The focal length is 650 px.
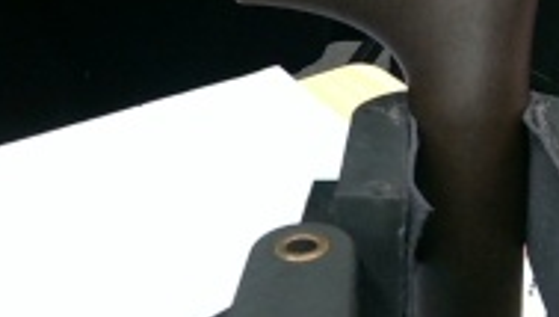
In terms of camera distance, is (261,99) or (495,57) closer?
(495,57)

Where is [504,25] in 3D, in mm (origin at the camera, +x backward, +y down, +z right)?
(-78, -17, 29)

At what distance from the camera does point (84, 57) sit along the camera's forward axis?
19.74 inches

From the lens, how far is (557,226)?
7.4cm

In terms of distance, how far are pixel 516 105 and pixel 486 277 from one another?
0.081 feet

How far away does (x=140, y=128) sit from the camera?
502 mm

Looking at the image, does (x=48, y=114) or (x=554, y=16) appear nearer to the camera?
(x=48, y=114)

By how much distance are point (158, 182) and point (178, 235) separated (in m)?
0.056

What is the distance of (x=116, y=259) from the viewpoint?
394 mm

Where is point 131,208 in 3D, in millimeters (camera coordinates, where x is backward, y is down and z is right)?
(-429, 30, -88)

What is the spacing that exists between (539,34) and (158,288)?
140.3 centimetres

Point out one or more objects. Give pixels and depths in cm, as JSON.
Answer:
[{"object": "dark brown plastic comb", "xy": [459, 34], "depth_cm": 8.0}]

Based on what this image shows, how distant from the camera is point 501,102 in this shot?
8.2 centimetres

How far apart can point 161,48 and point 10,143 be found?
12.3 cm

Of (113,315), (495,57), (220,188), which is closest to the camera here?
(495,57)

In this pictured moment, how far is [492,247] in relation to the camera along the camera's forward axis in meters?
0.088

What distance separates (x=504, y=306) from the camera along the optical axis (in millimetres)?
90

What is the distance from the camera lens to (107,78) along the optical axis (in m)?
0.517
